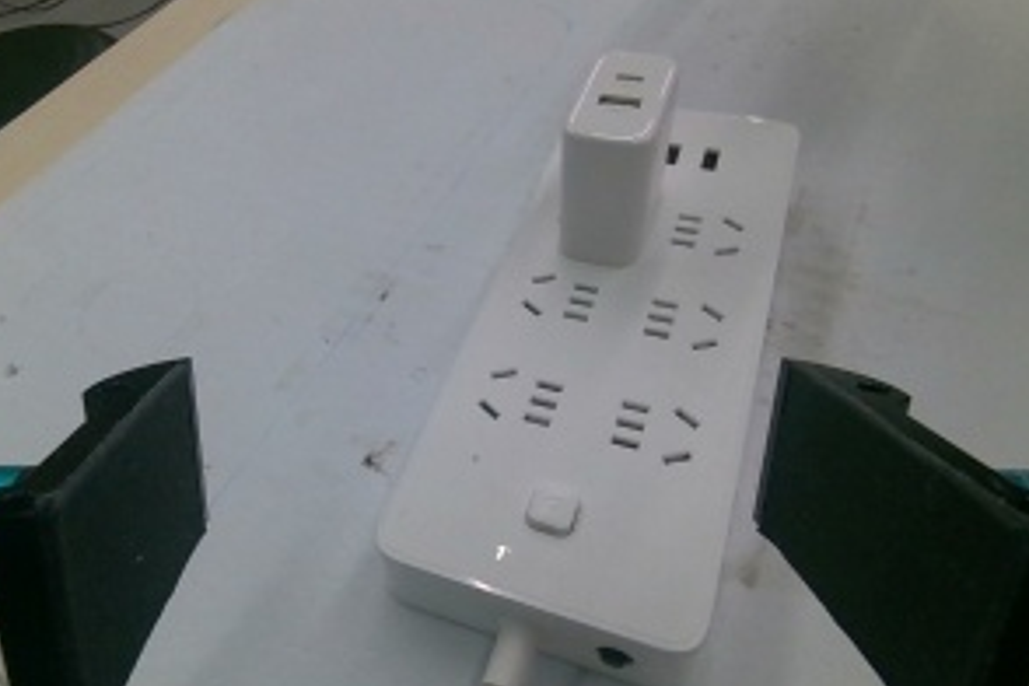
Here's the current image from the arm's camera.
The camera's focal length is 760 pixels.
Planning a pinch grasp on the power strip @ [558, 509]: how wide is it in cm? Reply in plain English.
About 8cm across.
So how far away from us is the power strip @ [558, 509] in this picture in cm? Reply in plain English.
About 20cm.
